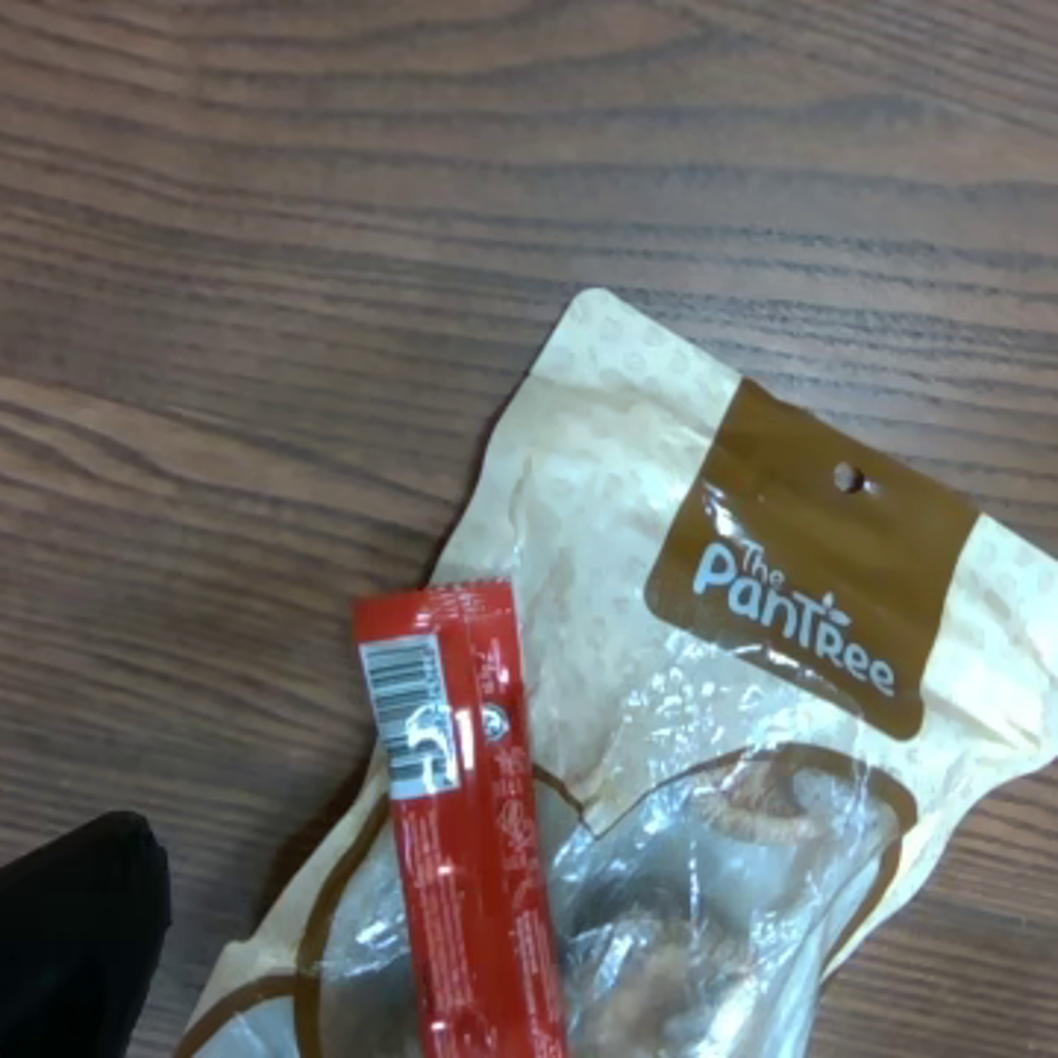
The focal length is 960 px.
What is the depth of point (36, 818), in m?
0.211
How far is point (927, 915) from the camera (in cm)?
24.1
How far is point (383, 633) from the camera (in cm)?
19.8
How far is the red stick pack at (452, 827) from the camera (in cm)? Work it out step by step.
True size ≈ 2.8 cm
Opposite edges: (393, 835), (533, 818)
Size in the image = √((533 − 393)² + (835 − 818)²) = 141 px
Depth = focal length × true size / size in the image = 960 × 2.8 / 141 = 19.1 cm
